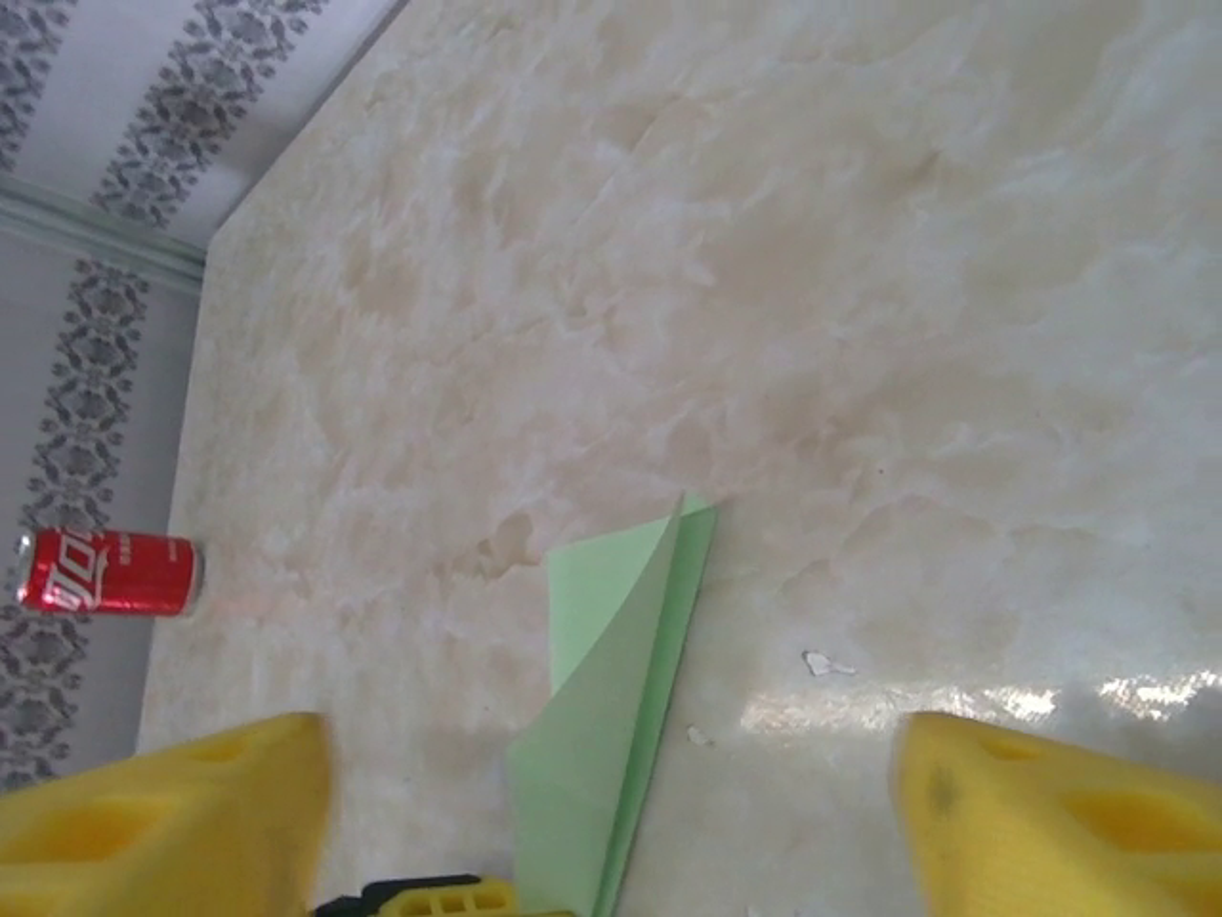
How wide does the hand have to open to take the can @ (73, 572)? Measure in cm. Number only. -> 6.3
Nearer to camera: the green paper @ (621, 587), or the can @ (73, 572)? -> green paper
